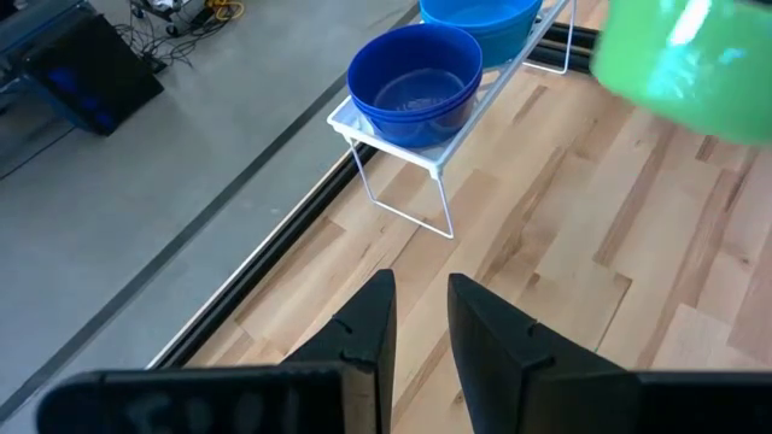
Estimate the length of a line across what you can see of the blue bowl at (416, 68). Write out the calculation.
Actual size ≈ 11.9 cm
Edge pixels: (349, 72), (480, 72)
Size in the image = 480 - 349 = 131 px
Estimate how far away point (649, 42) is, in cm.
15.3
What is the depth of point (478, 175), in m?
0.514
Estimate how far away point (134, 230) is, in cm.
179.5
